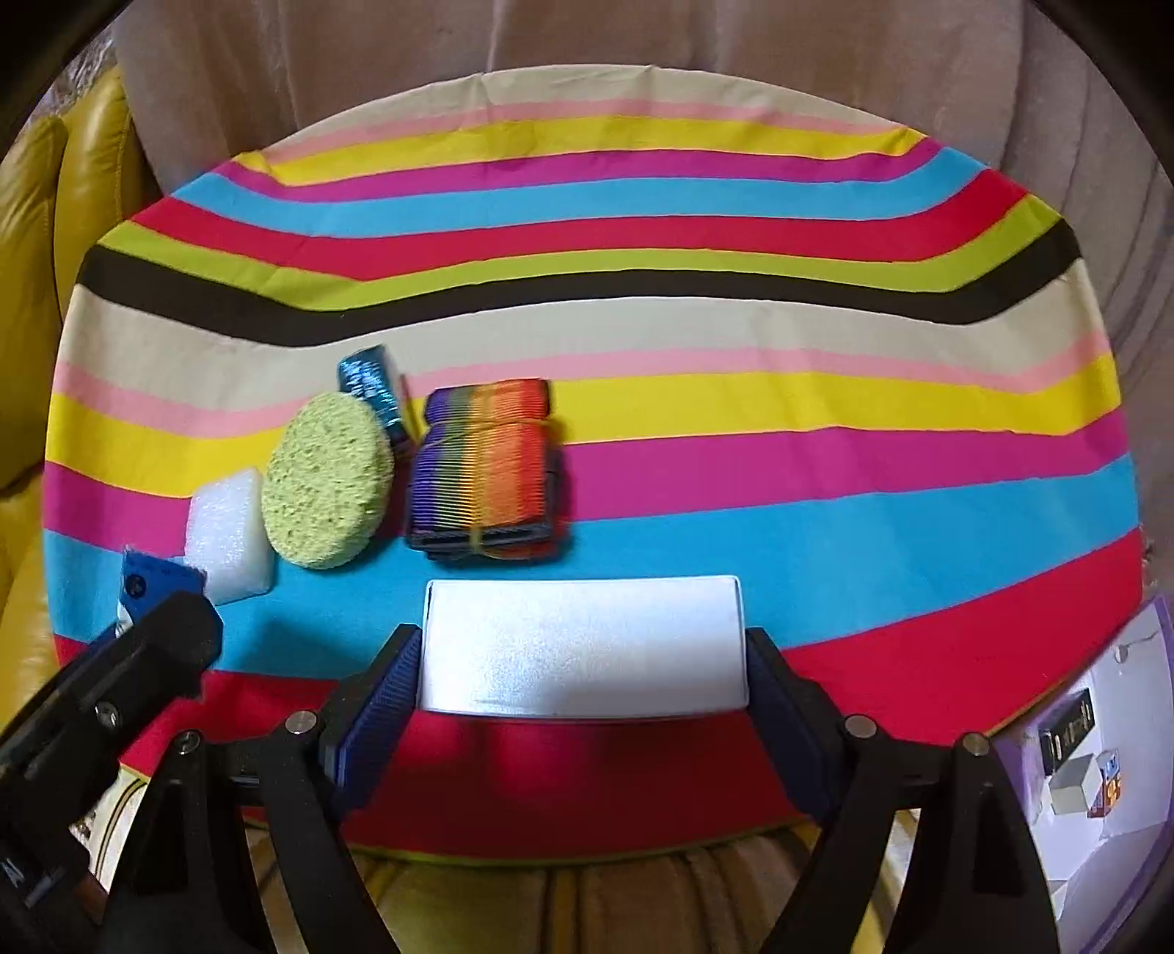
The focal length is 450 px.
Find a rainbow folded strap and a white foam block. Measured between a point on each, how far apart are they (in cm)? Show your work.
Rainbow folded strap: pixel (484, 470), depth ≈ 16.4 cm
White foam block: pixel (231, 532), depth ≈ 16.4 cm
Offset in the image plane ≈ 12.9 cm
Depth offset = 16.4 − 16.4 = 0.0 cm
Total distance = √(offset in the image plane² + depth offset²) = √(12.9² + 0.0²) = 12.9 cm
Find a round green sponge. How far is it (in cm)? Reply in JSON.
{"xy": [326, 481], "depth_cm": 17.0}
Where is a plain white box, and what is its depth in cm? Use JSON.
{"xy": [583, 649], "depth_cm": 10.3}
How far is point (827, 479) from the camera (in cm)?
19.5
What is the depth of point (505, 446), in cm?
16.8
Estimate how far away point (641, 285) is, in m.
0.29
